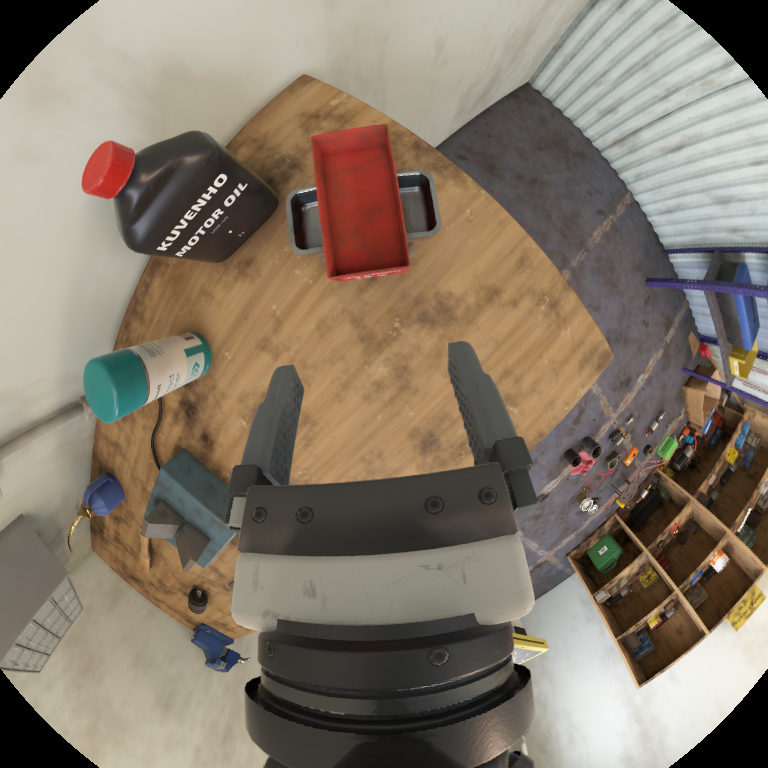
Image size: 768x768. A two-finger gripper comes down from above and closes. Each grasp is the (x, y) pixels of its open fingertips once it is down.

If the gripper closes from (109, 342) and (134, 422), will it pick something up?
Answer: Yes

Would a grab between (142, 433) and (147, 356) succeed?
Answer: No

